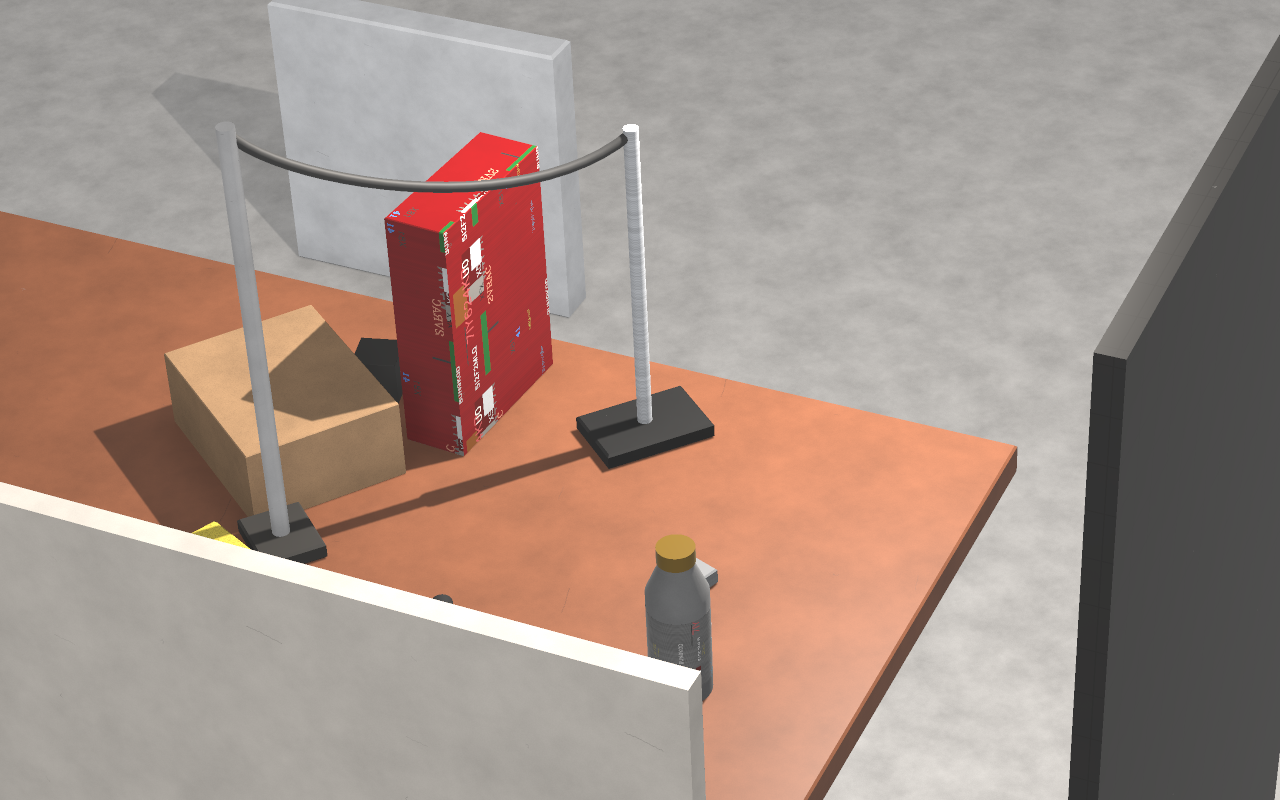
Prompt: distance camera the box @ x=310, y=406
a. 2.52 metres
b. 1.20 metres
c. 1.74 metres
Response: a.

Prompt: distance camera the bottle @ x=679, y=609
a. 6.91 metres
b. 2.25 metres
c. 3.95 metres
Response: b.

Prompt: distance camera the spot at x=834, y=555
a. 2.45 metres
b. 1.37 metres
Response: a.

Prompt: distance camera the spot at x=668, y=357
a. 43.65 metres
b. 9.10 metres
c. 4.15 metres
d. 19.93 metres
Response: c.

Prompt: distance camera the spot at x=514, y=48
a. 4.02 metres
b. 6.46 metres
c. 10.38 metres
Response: a.

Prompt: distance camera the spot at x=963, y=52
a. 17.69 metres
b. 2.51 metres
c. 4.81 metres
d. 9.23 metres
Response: c.

